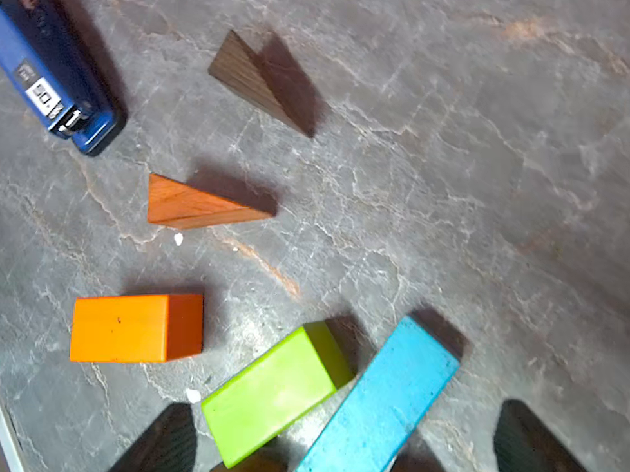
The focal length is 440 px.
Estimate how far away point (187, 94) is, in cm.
27.1
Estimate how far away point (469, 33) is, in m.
0.223
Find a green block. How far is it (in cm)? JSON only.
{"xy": [301, 369], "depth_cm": 18.7}
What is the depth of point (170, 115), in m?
0.272
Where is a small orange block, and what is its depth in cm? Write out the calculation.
Position in the image: (125, 330)
Edges: (72, 328), (202, 328)
Apparent span = 202 - 72 = 130 px
Physical span ≈ 6.7 cm
Distance from the camera = focal length × physical span / apparent span = 440 × 6.7 / 130 = 22.7 cm
